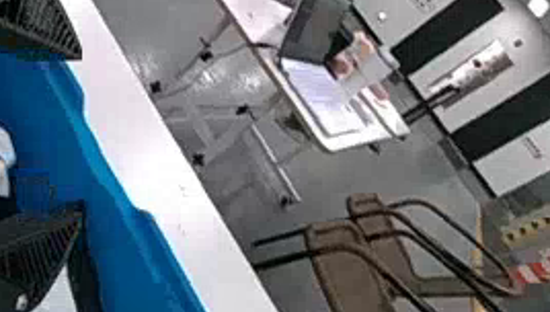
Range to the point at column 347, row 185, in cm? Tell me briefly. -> About 333 cm from the camera.
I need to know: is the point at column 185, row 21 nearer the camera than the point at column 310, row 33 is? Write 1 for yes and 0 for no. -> 0
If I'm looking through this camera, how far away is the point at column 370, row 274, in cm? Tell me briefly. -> Roughly 160 cm from the viewpoint.
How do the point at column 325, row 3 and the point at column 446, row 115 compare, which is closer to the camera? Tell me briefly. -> Looks like the point at column 325, row 3.
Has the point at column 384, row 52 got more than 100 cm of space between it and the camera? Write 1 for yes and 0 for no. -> 1
